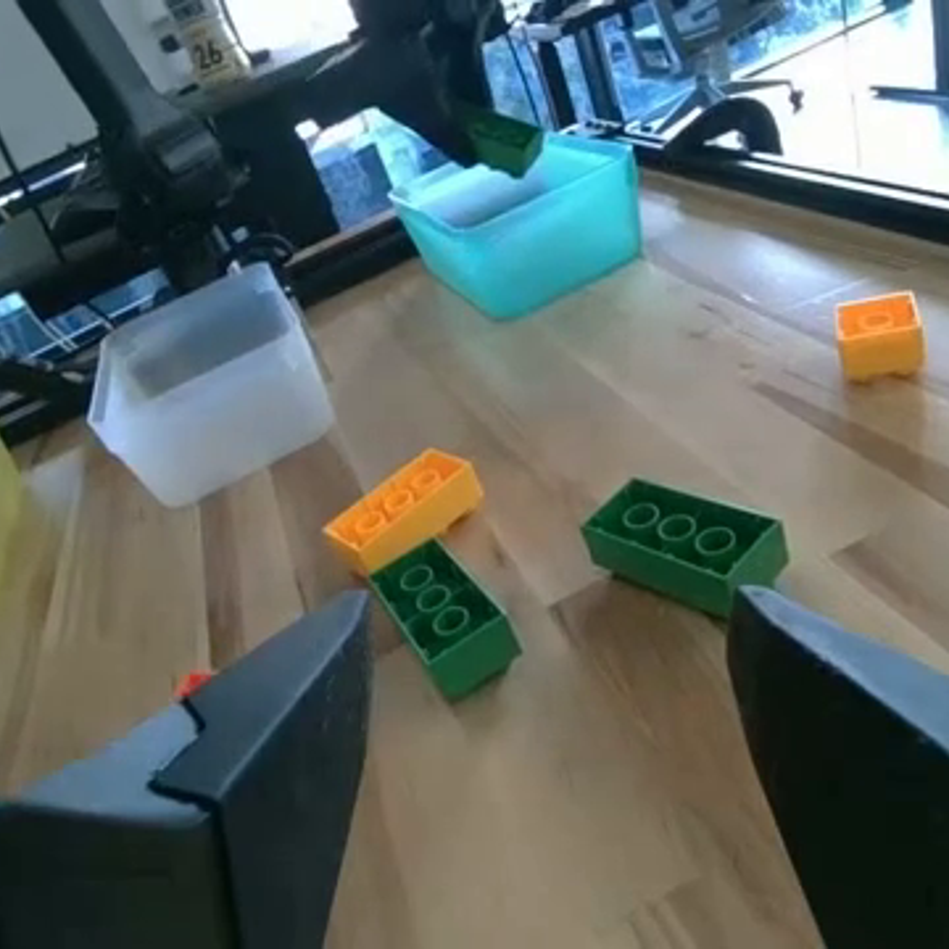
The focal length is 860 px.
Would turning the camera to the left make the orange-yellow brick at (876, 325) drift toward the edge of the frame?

yes

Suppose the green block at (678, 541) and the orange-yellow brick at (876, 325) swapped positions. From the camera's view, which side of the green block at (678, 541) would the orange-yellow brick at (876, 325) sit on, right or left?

left

